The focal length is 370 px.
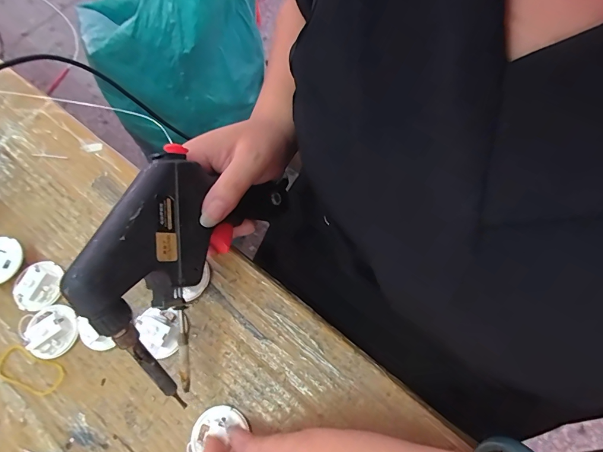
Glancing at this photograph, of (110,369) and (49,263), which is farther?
(49,263)

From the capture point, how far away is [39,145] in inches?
13.36

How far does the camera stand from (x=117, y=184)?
32.3cm

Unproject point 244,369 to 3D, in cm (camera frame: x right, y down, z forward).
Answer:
(-4.2, 10.4, 26.4)

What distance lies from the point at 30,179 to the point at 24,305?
0.390ft

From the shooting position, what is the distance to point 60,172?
0.331m

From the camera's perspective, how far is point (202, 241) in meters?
0.239

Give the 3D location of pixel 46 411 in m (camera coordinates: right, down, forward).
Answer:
(-0.181, 0.132, 0.257)

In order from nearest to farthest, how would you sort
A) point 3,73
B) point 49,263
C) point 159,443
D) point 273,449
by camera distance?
1. point 273,449
2. point 159,443
3. point 49,263
4. point 3,73

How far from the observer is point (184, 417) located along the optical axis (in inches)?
9.99

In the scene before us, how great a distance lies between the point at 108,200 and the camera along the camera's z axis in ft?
1.042

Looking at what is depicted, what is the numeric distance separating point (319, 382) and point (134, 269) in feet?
0.484

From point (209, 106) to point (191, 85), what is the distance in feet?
0.203

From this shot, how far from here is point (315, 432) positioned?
19.6 centimetres

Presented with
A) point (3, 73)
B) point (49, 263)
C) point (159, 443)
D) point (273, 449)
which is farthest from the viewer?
point (3, 73)

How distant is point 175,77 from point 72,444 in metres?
0.587

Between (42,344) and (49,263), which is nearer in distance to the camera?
(42,344)

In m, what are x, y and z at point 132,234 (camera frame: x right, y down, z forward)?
(-0.093, 0.005, 0.199)

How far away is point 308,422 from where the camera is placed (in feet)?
0.822

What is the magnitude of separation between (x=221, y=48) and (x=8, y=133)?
1.395ft

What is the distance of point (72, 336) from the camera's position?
274mm

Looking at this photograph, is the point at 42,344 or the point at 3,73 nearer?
the point at 42,344

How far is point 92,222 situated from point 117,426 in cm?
16.2
